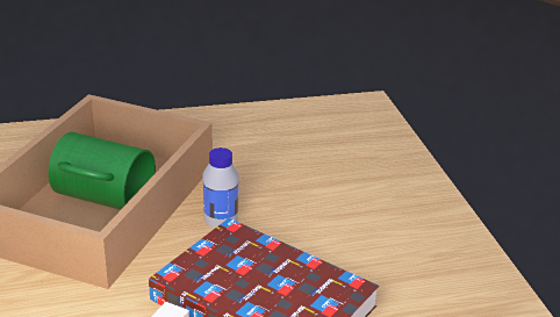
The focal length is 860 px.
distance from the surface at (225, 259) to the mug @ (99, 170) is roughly 8.5 inches
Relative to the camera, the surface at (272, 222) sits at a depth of 45.9 inches.
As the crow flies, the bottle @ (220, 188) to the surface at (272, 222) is 3.8 inches.
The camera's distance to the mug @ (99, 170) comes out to 44.3 inches.
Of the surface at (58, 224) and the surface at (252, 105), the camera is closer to the surface at (58, 224).
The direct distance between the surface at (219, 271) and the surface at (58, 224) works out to 7.7 inches.
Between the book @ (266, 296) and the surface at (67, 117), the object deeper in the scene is the surface at (67, 117).
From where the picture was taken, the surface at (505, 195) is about 103.6 inches away.
